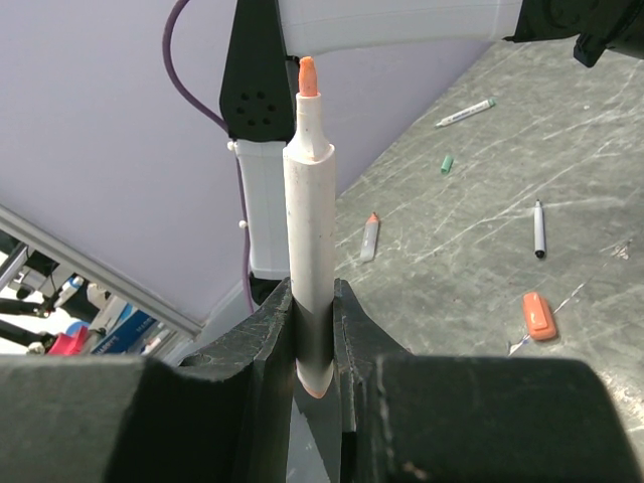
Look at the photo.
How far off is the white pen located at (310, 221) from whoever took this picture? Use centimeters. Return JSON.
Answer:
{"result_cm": 9.9}
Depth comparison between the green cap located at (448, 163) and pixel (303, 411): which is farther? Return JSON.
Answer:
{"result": "green cap located at (448, 163)"}
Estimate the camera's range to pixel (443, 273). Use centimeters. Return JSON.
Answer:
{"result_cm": 51.5}
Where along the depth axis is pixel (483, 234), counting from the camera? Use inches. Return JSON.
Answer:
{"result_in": 20.1}
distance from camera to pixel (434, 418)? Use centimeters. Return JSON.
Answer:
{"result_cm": 3.1}
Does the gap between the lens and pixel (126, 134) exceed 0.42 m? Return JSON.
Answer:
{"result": true}
